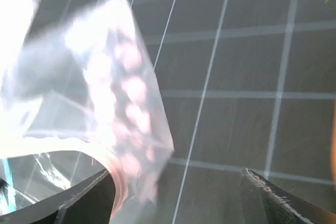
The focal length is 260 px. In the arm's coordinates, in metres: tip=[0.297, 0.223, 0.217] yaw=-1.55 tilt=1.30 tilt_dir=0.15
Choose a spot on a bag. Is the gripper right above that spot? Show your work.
Bag: pixel (120, 92)
Going straight down, the gripper lands at: (248, 220)
Gap right in the picture ≈ -0.206 m
Gap up in the picture ≈ 0.229 m
Picture right, in the arm's axes = (cos(yaw), sin(yaw)) = (cos(-1.55), sin(-1.55)) = (0.021, -1.000)
Picture up, in the arm's axes = (-sin(yaw), cos(yaw)) = (1.000, 0.021)
Move = gap right × picture right + gap up × picture up = -0.206 × (0.021, -1.000) + 0.229 × (1.000, 0.021) = (0.225, 0.211) m
New position = tip + move = (0.297, 0.223) + (0.225, 0.211) = (0.522, 0.434) m
Distance to move = √(0.225² + 0.211²) = 0.308 m
Lined up (within 0.02 m)? 0.308 ≥ 0.02, so no
